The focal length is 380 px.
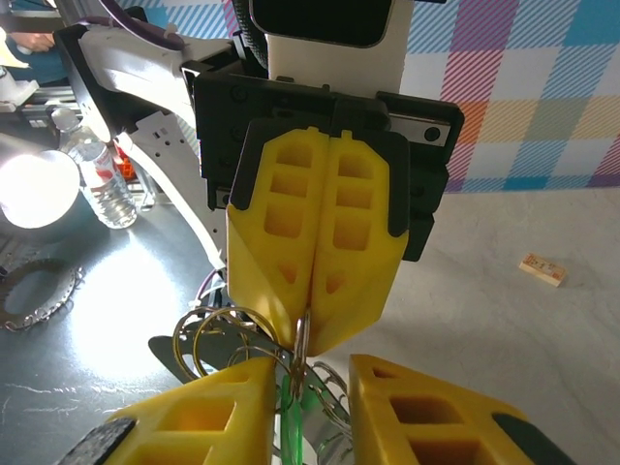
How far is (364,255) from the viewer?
9.9 centimetres

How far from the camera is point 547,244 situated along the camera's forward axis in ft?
2.11

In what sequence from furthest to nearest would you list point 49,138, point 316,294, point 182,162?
point 49,138 → point 182,162 → point 316,294

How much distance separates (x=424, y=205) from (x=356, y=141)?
0.05 meters

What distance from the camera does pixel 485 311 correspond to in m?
0.56

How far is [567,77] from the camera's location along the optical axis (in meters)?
0.63

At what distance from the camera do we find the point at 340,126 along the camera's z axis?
12.4 centimetres

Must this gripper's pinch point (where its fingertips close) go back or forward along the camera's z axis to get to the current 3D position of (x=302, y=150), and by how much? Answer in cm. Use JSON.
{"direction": "forward", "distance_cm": 2.5}

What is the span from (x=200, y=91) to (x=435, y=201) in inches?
3.98

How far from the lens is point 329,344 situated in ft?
0.32

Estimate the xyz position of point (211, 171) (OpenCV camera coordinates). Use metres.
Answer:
(-0.039, -0.026, 0.158)

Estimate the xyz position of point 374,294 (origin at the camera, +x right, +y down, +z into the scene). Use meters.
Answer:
(0.018, 0.016, 0.101)

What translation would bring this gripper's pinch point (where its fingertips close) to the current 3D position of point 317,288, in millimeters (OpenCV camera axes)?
(1, -22, 2)

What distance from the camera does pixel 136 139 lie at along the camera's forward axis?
1.360 feet

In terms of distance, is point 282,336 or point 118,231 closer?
point 282,336

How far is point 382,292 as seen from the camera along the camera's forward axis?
103 mm

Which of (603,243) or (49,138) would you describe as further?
(49,138)

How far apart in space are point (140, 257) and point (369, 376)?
0.67 m

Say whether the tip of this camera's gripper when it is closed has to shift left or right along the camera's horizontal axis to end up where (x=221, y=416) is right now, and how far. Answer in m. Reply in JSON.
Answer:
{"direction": "left", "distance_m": 0.018}

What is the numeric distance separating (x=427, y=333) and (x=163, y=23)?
0.61 meters

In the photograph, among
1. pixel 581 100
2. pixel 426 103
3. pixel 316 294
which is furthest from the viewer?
pixel 581 100

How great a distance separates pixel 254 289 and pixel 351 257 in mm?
27

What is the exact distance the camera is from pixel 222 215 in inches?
18.13

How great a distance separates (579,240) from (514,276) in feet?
0.50

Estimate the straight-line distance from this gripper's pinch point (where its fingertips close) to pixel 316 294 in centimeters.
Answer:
2.0

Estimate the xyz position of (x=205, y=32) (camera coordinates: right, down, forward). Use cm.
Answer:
(-15.6, -31.5, 59.1)

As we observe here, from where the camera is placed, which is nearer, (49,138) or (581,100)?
(581,100)
